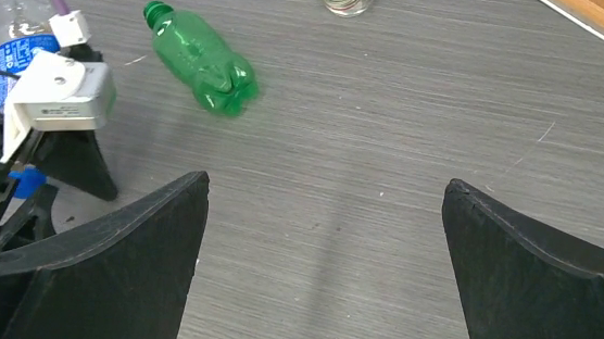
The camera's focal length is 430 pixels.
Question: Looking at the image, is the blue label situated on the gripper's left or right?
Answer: left

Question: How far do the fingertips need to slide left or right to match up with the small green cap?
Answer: 7.1 inches to the left

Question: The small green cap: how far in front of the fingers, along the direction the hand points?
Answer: around 11.9 inches

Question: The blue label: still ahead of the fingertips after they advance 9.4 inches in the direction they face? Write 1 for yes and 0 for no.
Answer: 0

